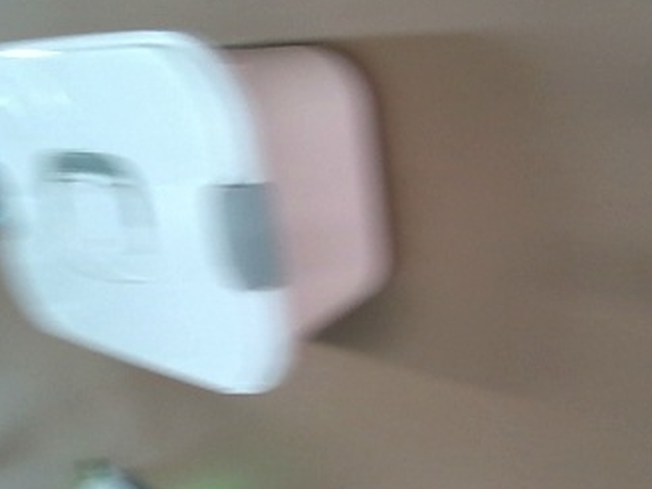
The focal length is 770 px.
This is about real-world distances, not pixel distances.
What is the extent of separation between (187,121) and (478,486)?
14.37 inches

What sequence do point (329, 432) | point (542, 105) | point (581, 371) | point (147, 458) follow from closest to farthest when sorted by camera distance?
point (542, 105)
point (581, 371)
point (329, 432)
point (147, 458)

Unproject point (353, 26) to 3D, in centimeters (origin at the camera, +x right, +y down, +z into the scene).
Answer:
(2.2, -15.5, 56.3)

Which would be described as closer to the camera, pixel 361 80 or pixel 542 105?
pixel 542 105

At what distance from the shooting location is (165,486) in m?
1.017

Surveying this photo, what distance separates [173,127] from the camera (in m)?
0.492

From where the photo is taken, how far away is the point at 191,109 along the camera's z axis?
47.3 cm

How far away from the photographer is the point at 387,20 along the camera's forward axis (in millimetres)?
540

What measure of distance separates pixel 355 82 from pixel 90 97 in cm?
18.0

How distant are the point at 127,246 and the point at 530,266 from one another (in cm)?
29.0

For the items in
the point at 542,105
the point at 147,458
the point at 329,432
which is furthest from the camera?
the point at 147,458

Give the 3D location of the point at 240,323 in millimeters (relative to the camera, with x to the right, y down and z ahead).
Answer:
(-54, 52, 504)

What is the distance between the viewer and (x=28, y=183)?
65.2 centimetres

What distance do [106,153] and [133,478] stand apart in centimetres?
65.7

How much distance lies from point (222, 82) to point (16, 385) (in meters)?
0.979

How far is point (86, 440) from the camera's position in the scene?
1.147 metres

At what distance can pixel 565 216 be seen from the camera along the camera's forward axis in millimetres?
483

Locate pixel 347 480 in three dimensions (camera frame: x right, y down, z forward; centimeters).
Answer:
(2.2, 22.9, 73.1)

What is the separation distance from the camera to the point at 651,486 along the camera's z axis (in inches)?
19.37

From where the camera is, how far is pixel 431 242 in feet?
1.869

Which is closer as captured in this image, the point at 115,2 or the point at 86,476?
the point at 115,2

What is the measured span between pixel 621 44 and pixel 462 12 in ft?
0.360

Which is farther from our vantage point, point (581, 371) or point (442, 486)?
point (442, 486)
